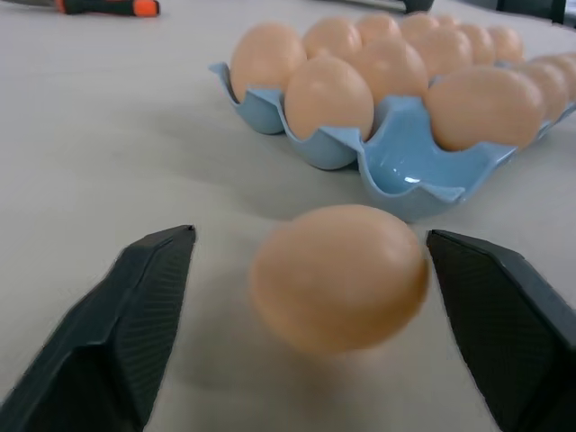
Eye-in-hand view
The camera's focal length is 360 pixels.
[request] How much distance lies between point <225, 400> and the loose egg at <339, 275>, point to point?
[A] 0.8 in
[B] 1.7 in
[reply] B
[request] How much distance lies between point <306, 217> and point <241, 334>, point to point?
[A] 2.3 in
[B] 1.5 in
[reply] B
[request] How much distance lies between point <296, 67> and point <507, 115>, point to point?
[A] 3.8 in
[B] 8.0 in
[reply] A
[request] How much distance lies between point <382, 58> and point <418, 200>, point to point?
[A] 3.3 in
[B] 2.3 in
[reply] A
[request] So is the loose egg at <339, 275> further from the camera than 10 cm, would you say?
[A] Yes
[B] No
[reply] B
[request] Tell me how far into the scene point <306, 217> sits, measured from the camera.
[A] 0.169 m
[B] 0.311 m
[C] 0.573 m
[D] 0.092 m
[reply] D
